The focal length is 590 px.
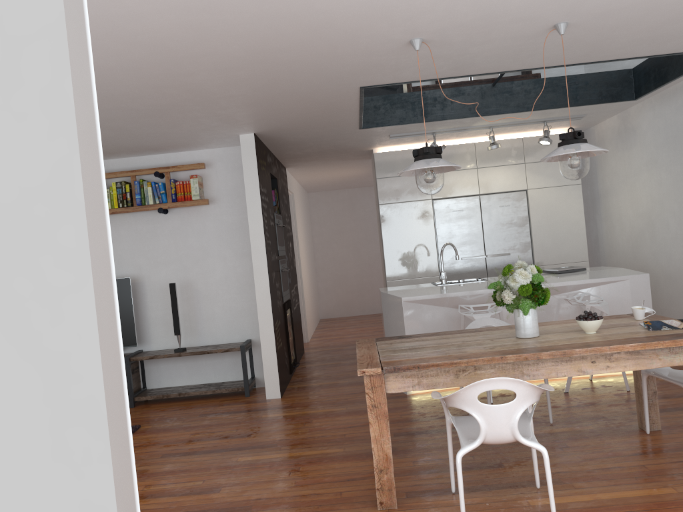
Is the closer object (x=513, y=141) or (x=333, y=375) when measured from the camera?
(x=333, y=375)

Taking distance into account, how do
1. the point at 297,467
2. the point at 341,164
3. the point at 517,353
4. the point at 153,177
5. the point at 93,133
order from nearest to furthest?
the point at 93,133, the point at 517,353, the point at 297,467, the point at 153,177, the point at 341,164

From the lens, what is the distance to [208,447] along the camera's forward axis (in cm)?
431

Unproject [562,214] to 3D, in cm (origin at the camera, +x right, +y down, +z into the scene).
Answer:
(261, -49, 698)

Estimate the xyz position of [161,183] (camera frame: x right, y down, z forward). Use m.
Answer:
(-1.82, -0.73, 5.97)

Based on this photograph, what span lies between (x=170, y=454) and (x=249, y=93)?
2.64 metres

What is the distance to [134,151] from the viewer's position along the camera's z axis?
229 inches

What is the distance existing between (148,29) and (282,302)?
378 cm

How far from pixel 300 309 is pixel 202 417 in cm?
374

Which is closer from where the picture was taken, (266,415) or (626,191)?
(266,415)

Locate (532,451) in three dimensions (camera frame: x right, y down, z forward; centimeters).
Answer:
(99, 101, 307)

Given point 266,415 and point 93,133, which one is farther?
point 266,415

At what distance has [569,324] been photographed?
370 centimetres

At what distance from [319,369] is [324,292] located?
4.98 m

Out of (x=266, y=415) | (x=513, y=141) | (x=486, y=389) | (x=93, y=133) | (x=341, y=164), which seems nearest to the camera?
(x=93, y=133)

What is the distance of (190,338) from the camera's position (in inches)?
242

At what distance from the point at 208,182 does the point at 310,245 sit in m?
5.03

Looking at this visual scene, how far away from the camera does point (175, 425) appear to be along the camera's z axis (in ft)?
16.4

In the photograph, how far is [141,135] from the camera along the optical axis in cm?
518

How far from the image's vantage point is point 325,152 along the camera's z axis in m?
7.04

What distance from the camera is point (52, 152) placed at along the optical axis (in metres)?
1.11

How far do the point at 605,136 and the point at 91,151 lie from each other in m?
6.73

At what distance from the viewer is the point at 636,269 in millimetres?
6350
